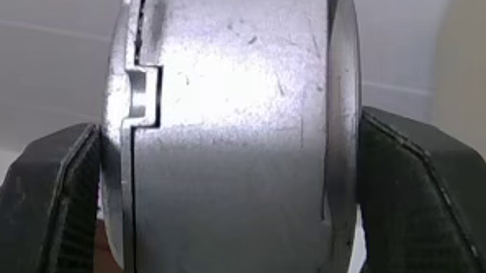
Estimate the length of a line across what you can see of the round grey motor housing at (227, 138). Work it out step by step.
Real size ≈ 3.7 cm
Opposite edges: (101, 135), (355, 143)
Size in pixels = √((355 − 101)² + (143 − 135)²) = 254 px
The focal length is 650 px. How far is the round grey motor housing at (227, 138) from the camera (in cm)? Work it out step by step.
Distance = focal length × real size / size in pixels = 650 × 3.7 / 254 = 9.5 cm
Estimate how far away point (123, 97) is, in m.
0.096
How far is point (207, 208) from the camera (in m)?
0.092
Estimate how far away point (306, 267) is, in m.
0.092
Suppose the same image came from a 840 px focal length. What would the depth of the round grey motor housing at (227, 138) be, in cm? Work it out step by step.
Distance = focal length × real size / size in pixels = 840 × 3.7 / 254 = 12.2 cm
